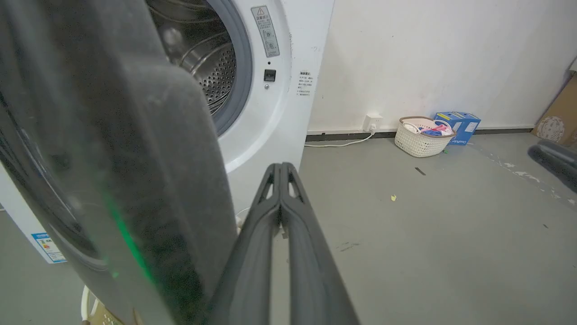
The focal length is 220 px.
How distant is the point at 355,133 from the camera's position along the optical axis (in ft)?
4.125

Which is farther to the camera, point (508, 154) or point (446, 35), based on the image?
point (508, 154)

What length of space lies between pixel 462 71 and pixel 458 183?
646 mm

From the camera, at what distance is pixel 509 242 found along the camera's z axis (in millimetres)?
761

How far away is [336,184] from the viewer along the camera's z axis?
93.7cm

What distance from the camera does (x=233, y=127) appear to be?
458mm

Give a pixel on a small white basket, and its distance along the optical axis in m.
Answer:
[419,136], 1.149 m

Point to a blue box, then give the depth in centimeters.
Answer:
(458,126), 128.1 centimeters

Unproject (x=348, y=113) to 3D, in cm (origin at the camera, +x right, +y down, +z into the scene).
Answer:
(34.3, -23.9, 117.7)

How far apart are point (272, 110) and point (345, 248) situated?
0.494 metres

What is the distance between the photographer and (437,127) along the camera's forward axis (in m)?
1.213

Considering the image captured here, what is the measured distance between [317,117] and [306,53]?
748mm

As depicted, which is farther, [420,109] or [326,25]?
[420,109]

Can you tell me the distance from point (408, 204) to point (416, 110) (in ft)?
2.244

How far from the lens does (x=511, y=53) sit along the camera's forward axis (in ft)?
3.935

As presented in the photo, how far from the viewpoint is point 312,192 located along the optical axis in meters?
0.877

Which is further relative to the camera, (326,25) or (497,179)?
(497,179)

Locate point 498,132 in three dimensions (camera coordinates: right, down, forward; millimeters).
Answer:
(1653, -196, 1617)

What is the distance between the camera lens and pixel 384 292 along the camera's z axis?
582mm
